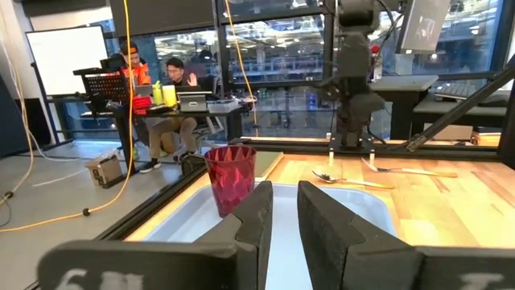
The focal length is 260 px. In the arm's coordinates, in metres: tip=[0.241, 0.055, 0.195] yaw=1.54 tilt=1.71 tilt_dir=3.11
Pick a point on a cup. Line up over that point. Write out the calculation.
Cup: pixel (230, 175)
Spot straight below the gripper: below the image
Error right in the image ≈ -0.064 m
Error up in the image ≈ 0.310 m
Image right, in the arm's axes = (cos(yaw), sin(yaw)) = (cos(1.54), sin(1.54)) = (0.031, 1.000)
Image up, in the arm's axes = (-sin(yaw), cos(yaw)) = (-1.000, 0.031)
Move = error right * image right + error up * image up = -0.064 * (0.031, 1.000) + 0.310 * (-1.000, 0.031) = (-0.312, -0.054) m
New position = tip + move = (0.241, 0.055) + (-0.312, -0.054) = (-0.071, 0.001) m
Length of the move = sqrt((-0.312)^2 + (-0.054)^2) = 0.317 m
Lined up before moving (within 0.02 m)? 0.317 >= 0.02, so no
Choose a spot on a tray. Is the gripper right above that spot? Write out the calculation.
Tray: pixel (363, 203)
Spot straight below the gripper: below the image
Error right in the image ≈ 0.169 m
Error up in the image ≈ 0.333 m
Image right, in the arm's axes = (cos(yaw), sin(yaw)) = (cos(1.54), sin(1.54)) = (0.031, 1.000)
Image up, in the arm's axes = (-sin(yaw), cos(yaw)) = (-1.000, 0.031)
Move = error right * image right + error up * image up = 0.169 * (0.031, 1.000) + 0.333 * (-1.000, 0.031) = (-0.328, 0.179) m
New position = tip + move = (0.241, 0.055) + (-0.328, 0.179) = (-0.087, 0.234) m
Length of the move = sqrt((-0.328)^2 + 0.179^2) = 0.374 m
Lined up (within 0.02 m)? 0.374 >= 0.02, so no
